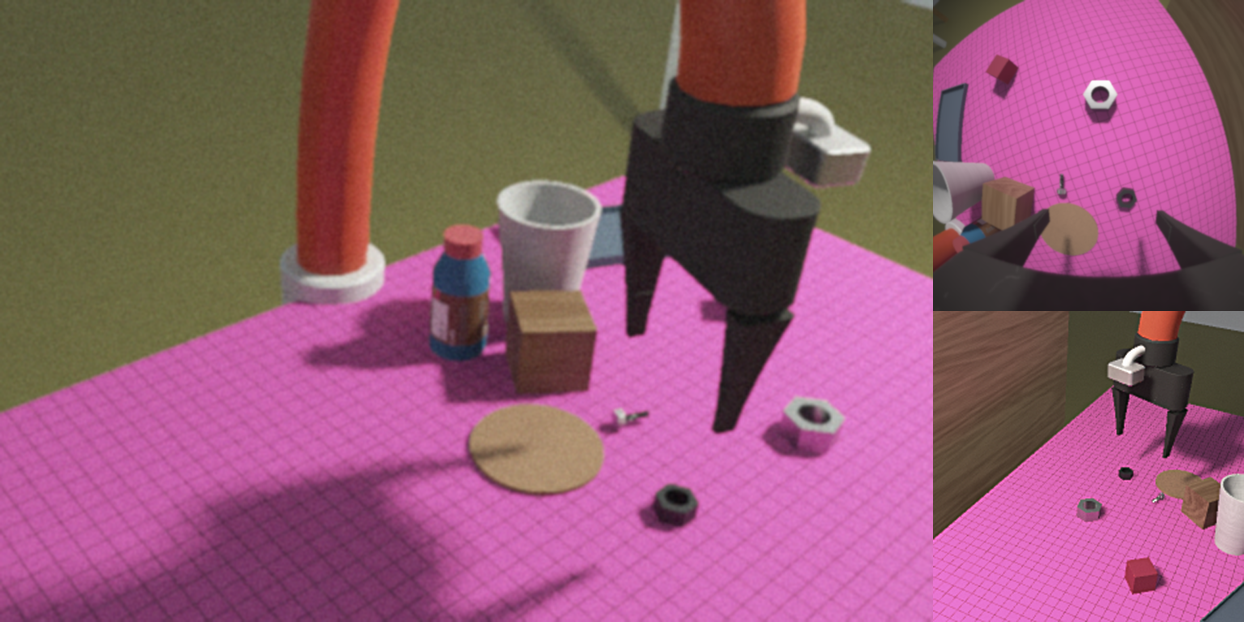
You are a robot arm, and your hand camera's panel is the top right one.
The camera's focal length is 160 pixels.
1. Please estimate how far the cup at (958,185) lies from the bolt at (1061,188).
around 5.6 inches
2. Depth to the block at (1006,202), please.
around 7.2 inches
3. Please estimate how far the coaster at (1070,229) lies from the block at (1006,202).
around 4.1 inches
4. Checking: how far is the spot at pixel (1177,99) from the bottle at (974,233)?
around 14.1 inches
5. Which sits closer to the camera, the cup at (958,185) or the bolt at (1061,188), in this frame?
the cup
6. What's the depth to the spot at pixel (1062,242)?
around 9.2 inches
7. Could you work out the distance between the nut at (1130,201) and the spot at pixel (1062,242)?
around 5.1 inches
